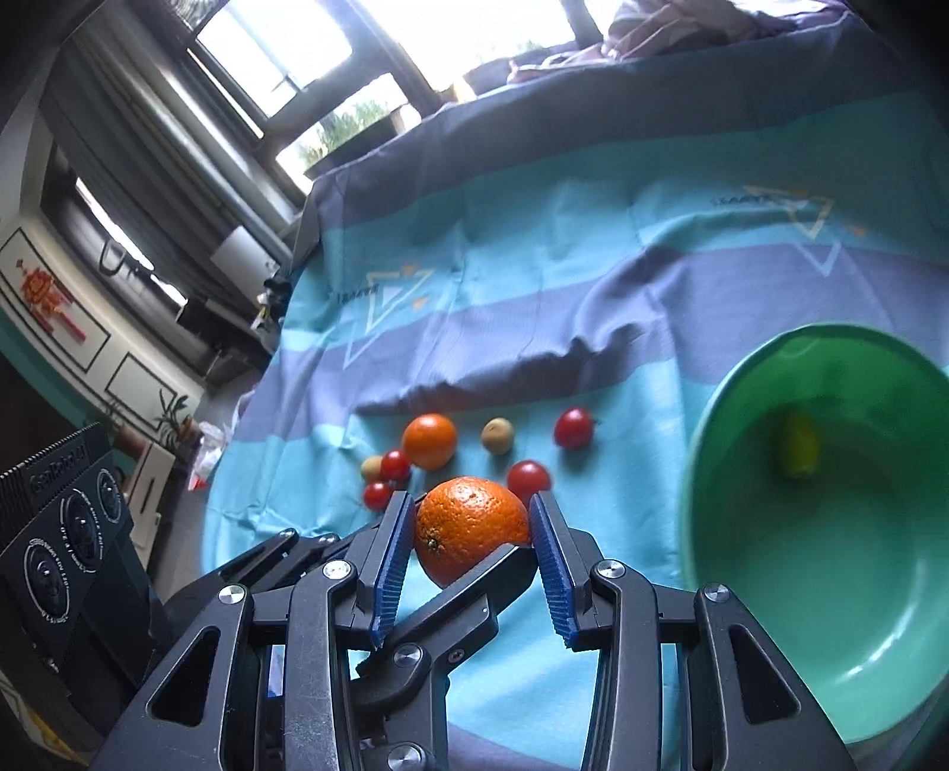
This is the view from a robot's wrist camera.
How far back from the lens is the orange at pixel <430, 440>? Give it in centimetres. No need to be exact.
Somewhere near 28 centimetres.
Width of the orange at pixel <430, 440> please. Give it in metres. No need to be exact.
The orange at pixel <430, 440>: about 0.04 metres.
